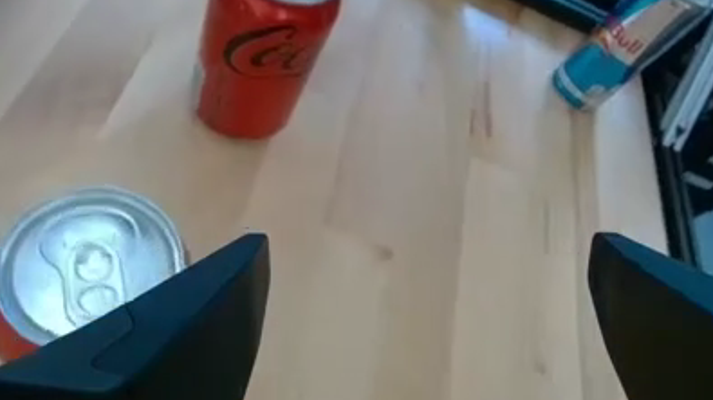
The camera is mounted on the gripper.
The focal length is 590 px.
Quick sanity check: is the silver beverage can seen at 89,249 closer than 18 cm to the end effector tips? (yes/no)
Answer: Yes
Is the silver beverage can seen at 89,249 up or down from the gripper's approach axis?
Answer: Down
